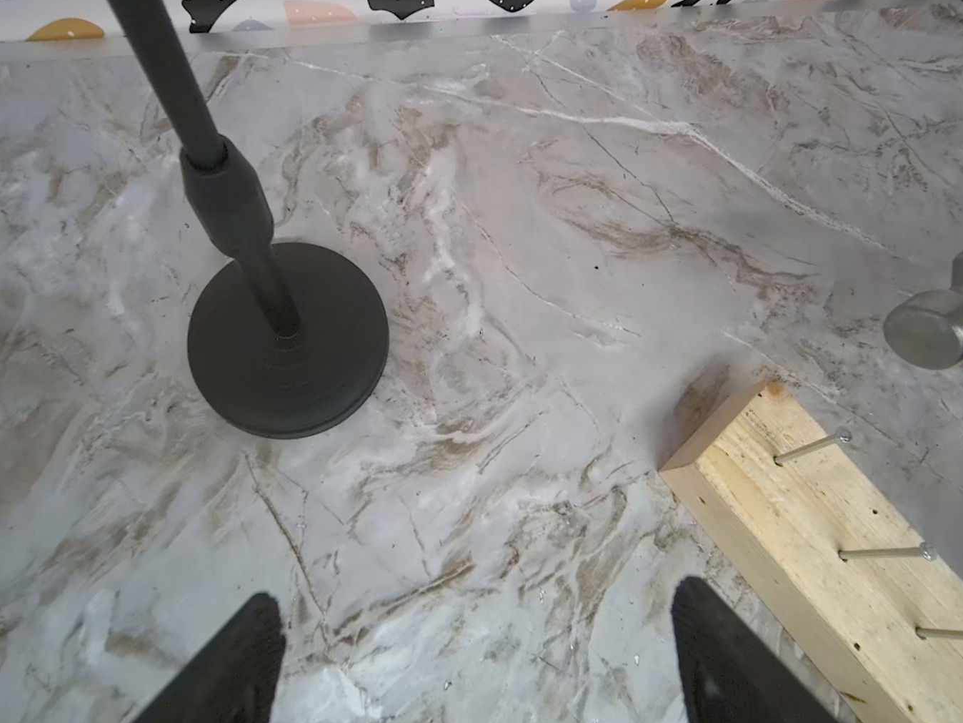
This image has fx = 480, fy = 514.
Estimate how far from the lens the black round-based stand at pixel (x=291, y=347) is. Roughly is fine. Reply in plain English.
It's roughly 270 millimeters from the lens.
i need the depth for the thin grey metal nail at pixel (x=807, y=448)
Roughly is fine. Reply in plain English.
The camera is 264 millimeters from the thin grey metal nail at pixel (x=807, y=448).
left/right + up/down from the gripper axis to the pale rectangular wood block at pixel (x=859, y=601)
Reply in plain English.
The in-plane displacement from the gripper axis to the pale rectangular wood block at pixel (x=859, y=601) amounts to 204 millimeters to the right and 133 millimeters down.
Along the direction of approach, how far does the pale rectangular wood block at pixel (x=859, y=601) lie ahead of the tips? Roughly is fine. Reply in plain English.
Estimated 101 millimeters.
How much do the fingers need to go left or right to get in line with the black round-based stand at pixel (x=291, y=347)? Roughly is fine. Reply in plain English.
My estimate is 94 millimeters to the left.
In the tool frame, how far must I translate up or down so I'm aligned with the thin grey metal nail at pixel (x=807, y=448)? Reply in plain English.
The up/down offset of the thin grey metal nail at pixel (x=807, y=448) from the tool axis, in the tool frame, is 80 millimeters down.
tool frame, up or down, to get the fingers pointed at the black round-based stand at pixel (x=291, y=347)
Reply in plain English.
In the gripper's frame, the vertical direction toward the black round-based stand at pixel (x=291, y=347) is down.
